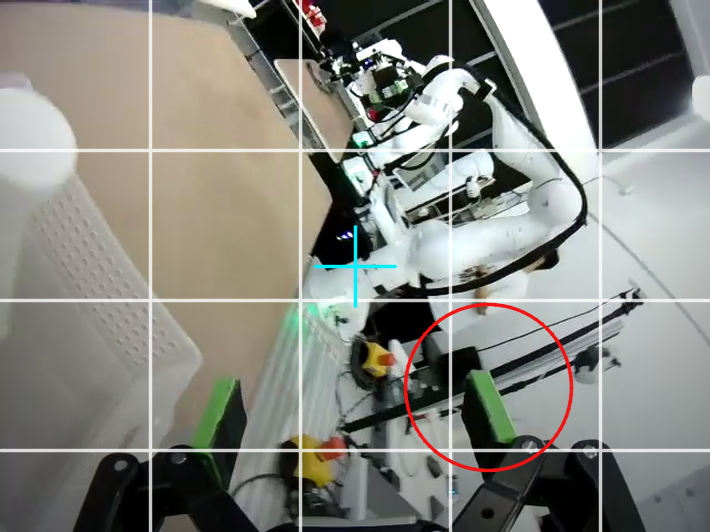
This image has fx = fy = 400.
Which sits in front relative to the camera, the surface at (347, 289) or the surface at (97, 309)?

The surface at (97, 309) is closer to the camera.

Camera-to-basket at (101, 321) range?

The basket at (101, 321) sits about 28.7 cm away.

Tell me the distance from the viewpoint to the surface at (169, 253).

It's 42.0 cm away.

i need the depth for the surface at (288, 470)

I'd estimate 62.8 cm.

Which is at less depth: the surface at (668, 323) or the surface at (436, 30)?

The surface at (668, 323) is nearer.

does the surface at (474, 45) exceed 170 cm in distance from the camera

Yes.

